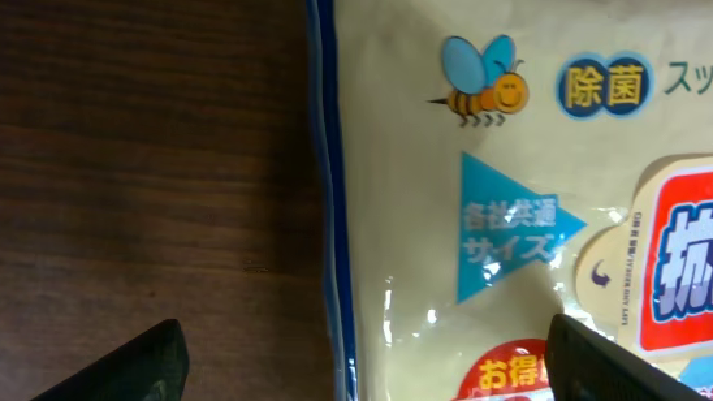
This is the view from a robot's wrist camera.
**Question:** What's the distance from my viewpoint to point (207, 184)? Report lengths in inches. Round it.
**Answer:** 4in

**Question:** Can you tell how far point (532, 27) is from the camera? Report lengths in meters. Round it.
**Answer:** 0.08m

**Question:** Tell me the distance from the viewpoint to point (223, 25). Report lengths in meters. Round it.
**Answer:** 0.10m

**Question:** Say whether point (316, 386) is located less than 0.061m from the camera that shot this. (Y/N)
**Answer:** N

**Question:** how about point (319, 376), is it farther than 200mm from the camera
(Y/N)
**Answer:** N

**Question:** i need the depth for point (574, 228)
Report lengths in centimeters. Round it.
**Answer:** 9cm

